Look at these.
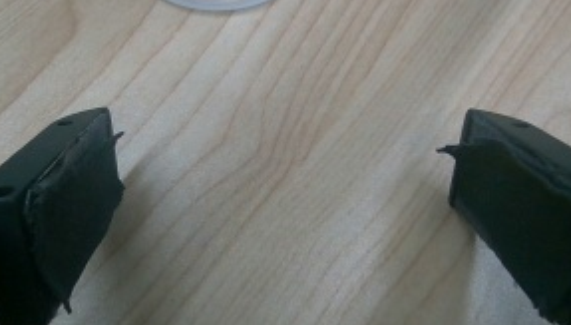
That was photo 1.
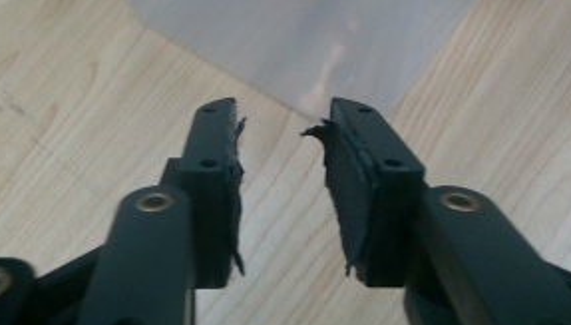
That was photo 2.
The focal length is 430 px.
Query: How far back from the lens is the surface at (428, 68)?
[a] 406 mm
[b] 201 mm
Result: [b]
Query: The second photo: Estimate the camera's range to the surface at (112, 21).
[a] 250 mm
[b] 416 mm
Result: [a]
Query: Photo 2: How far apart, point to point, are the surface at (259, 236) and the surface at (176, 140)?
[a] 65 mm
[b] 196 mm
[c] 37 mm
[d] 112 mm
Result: [a]
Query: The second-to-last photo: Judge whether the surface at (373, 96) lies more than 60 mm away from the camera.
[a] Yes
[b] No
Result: [a]
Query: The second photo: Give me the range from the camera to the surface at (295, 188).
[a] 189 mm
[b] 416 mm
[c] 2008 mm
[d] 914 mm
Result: [a]
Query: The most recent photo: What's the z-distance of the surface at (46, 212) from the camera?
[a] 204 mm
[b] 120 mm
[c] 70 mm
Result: [a]
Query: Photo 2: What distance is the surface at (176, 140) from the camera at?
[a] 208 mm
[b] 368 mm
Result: [a]
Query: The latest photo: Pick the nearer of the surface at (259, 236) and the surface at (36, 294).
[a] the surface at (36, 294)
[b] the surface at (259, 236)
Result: [a]
